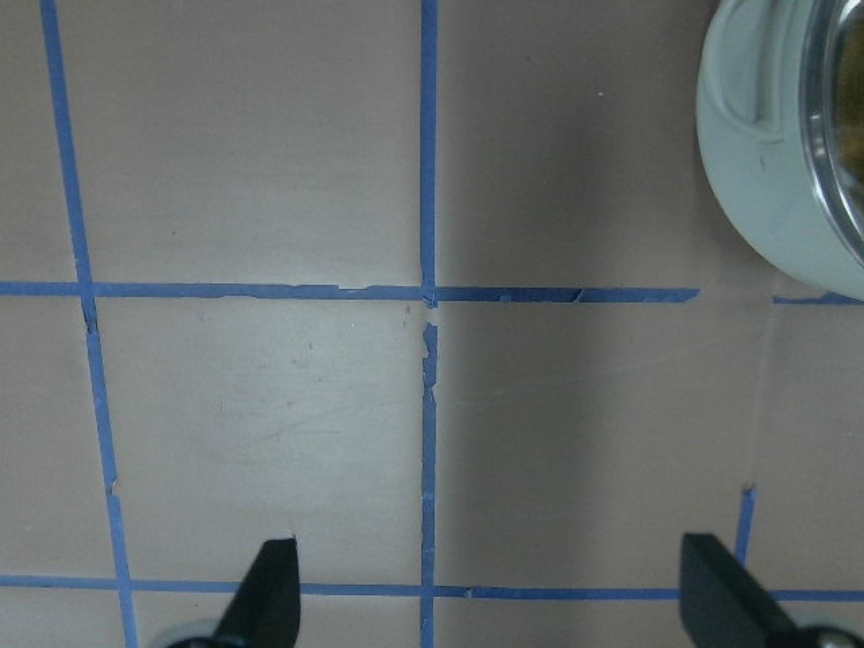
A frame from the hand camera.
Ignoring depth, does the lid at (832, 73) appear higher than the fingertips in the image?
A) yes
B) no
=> A
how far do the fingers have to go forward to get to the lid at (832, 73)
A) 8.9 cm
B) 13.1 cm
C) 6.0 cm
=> B
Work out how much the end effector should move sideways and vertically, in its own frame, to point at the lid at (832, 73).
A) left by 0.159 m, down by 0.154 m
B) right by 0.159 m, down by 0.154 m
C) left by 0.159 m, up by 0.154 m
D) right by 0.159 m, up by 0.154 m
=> D
